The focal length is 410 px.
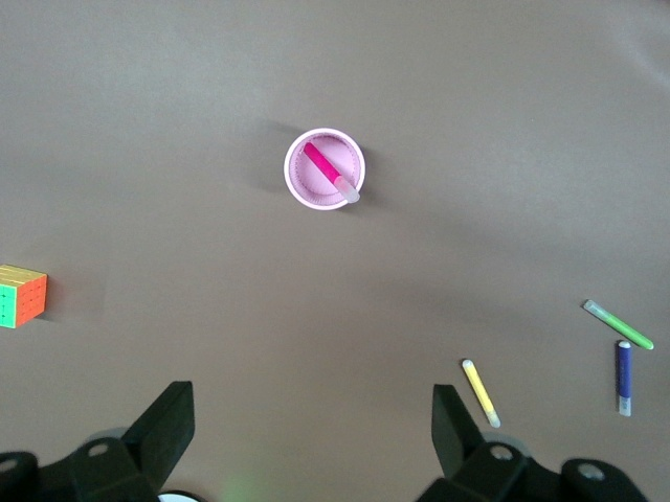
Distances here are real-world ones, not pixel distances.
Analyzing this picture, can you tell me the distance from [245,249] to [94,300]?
236 mm

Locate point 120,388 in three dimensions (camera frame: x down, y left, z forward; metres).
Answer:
(0.207, 0.337, 0.624)

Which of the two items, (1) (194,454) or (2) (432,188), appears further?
(1) (194,454)

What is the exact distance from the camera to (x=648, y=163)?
0.557 metres

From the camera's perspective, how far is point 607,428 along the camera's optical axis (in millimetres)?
665

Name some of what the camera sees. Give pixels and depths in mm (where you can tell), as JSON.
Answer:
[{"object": "marker", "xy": [328, 172], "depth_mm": 478}, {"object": "colour cube", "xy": [23, 296], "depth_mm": 541}, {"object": "cup", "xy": [325, 195]}]

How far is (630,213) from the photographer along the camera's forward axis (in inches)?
22.61

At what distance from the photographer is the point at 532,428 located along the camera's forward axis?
0.662 metres

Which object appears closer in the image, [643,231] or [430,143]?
[430,143]

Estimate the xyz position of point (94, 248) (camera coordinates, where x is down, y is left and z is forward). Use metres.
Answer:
(-0.010, 0.343, 0.567)

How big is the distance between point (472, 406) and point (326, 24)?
0.597m

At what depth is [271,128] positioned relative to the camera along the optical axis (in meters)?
0.533

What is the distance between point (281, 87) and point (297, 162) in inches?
3.85

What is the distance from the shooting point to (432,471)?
67.8 cm

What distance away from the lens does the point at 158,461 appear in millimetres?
124

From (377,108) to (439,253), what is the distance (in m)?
0.218

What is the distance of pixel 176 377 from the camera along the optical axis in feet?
2.039
